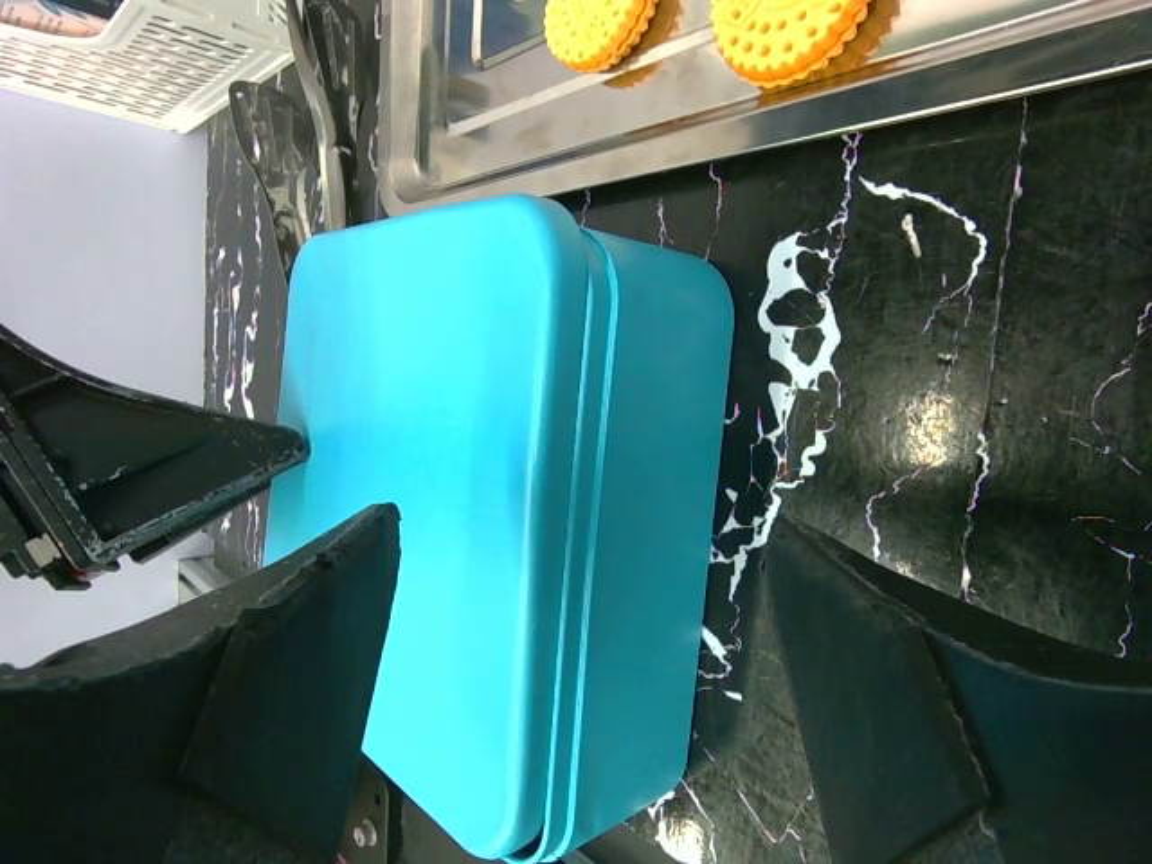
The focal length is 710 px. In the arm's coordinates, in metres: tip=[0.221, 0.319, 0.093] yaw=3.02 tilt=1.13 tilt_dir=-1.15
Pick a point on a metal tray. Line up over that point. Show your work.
Metal tray: pixel (481, 116)
Where the gripper would land: (783, 509)
Offset right in the picture ≈ -0.137 m
Offset up in the picture ≈ 0.161 m
Picture right, in the arm's axes = (cos(yaw), sin(yaw)) = (cos(3.02), sin(3.02)) = (-0.993, 0.121)
Picture up, in the arm's axes = (-sin(yaw), cos(yaw)) = (-0.121, -0.993)
Move = offset right × picture right + offset up × picture up = -0.137 × (-0.993, 0.121) + 0.161 × (-0.121, -0.993) = (0.117, -0.176) m
Target = tip + move = (0.221, 0.319) + (0.117, -0.176) = (0.338, 0.143) m
Length of the move = √(0.117² + (-0.176)²) = 0.211 m
Lined up before moving (within 0.02 m)? 0.211 ≥ 0.02, so no
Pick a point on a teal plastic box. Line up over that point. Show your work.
Teal plastic box: pixel (506, 369)
Where the gripper would land: (783, 509)
Offset right in the picture ≈ -0.037 m
Offset up in the picture ≈ 0.038 m
Picture right, in the arm's axes = (cos(yaw), sin(yaw)) = (cos(3.02), sin(3.02)) = (-0.993, 0.121)
Picture up, in the arm's axes = (-sin(yaw), cos(yaw)) = (-0.121, -0.993)
Move = offset right × picture right + offset up × picture up = -0.037 × (-0.993, 0.121) + 0.038 × (-0.121, -0.993) = (0.032, -0.042) m
Target = tip + move = (0.221, 0.319) + (0.032, -0.042) = (0.253, 0.277) m
Length of the move = √(0.032² + (-0.042)²) = 0.053 m
Lined up before moving (within 0.02 m)? 0.053 ≥ 0.02, so no
